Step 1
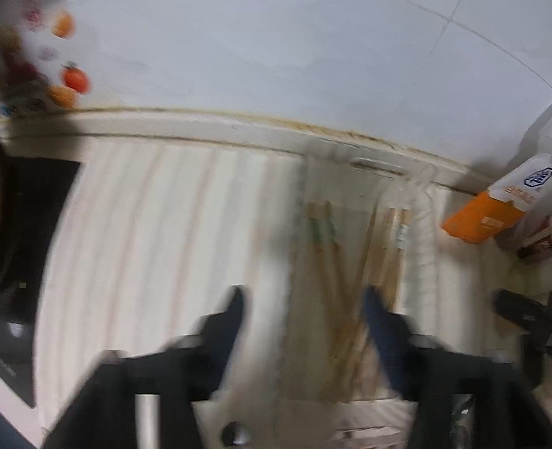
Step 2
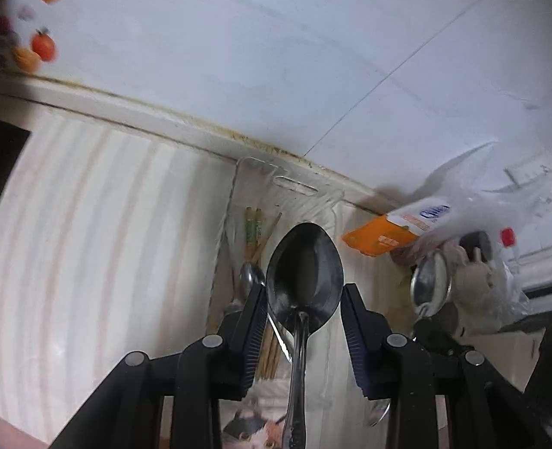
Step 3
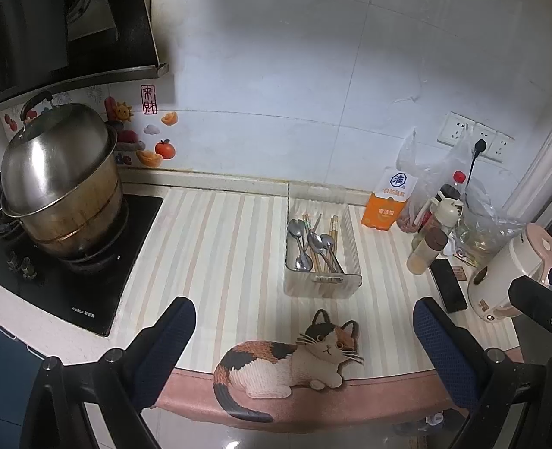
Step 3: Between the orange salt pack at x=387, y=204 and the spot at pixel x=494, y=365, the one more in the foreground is the spot at pixel x=494, y=365.
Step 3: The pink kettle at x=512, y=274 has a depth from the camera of 0.401 m.
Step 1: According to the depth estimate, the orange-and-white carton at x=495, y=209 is 0.243 m from the camera.
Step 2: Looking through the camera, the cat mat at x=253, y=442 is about 0.271 m away.
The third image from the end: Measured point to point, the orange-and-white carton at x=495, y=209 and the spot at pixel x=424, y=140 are 0.130 m apart.
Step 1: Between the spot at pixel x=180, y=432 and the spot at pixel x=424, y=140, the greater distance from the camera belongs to the spot at pixel x=424, y=140.
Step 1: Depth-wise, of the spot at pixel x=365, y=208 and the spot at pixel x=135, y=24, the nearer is the spot at pixel x=135, y=24.
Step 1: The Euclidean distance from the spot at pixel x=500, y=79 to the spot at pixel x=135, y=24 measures 0.391 m.
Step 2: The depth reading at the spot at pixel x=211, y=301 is 0.321 m.
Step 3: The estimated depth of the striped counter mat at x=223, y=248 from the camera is 0.607 m.
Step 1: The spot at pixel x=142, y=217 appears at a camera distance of 0.311 m.
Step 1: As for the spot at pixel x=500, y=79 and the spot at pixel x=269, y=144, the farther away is the spot at pixel x=269, y=144.
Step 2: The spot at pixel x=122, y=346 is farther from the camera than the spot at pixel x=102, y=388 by 0.205 m.
